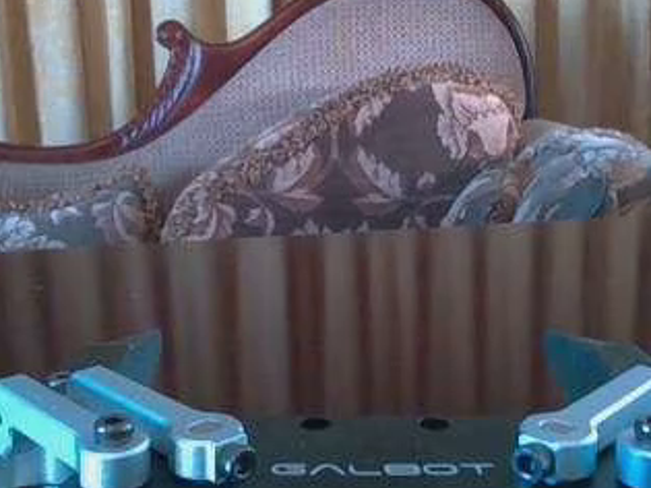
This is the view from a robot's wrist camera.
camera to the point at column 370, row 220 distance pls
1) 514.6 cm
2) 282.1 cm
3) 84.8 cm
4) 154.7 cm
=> 4) 154.7 cm
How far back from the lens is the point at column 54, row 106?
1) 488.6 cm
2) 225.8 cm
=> 2) 225.8 cm
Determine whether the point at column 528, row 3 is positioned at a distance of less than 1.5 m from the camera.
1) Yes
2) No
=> 2) No
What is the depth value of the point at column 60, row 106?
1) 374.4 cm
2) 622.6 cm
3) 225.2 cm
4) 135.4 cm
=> 3) 225.2 cm
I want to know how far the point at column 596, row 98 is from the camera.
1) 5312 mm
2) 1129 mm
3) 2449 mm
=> 3) 2449 mm
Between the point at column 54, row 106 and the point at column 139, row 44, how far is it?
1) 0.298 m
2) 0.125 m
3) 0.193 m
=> 1) 0.298 m
